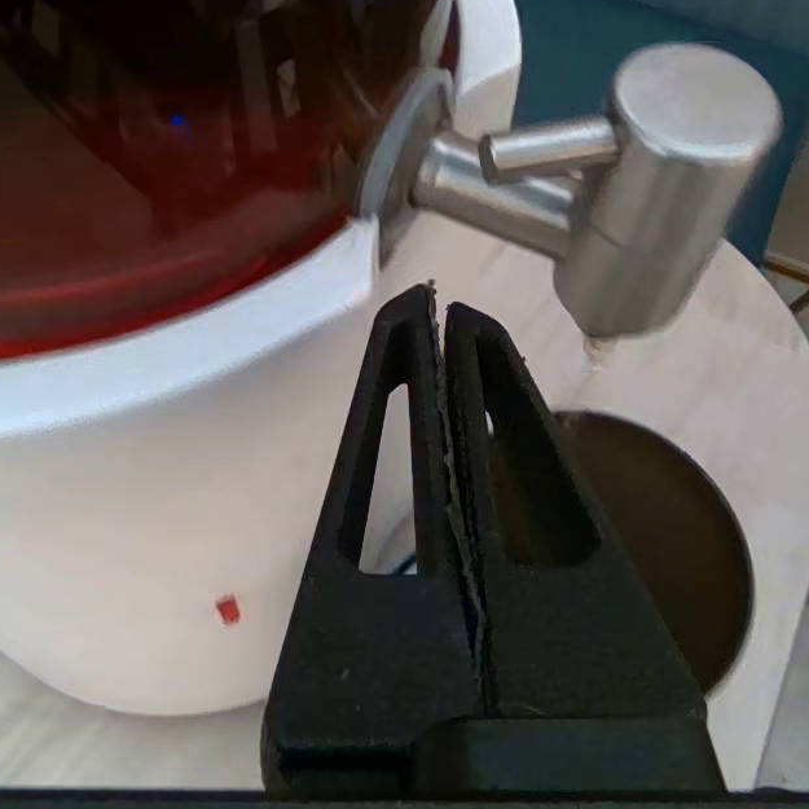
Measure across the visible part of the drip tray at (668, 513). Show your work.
True size ≈ 6.0 cm
Endpoints: (616, 418), (742, 646)
Apparent size = sqrt((742 - 616)^2 + (646 - 418)^2) = 260 px
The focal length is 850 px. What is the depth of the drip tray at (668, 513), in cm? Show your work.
Depth = focal length * true size / apparent size = 850 * 6.0 / 260 = 19.6 cm
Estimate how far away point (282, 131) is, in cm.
12.7
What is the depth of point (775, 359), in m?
0.41
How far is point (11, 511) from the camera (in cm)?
15.0
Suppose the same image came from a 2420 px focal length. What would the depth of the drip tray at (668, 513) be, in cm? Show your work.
Depth = focal length * true size / apparent size = 2420 * 6.0 / 260 = 55.8 cm
